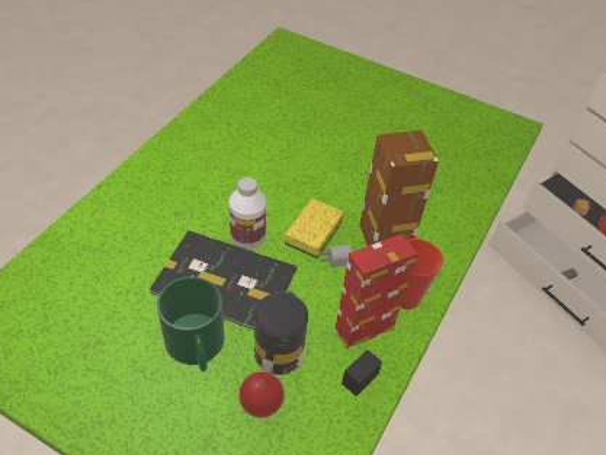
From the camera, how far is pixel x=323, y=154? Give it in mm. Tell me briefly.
Around 1226 mm.
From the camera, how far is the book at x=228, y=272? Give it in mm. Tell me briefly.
Around 1007 mm.
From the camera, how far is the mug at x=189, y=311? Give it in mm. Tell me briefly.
Around 951 mm.
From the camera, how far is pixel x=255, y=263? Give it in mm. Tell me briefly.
Around 1023 mm.
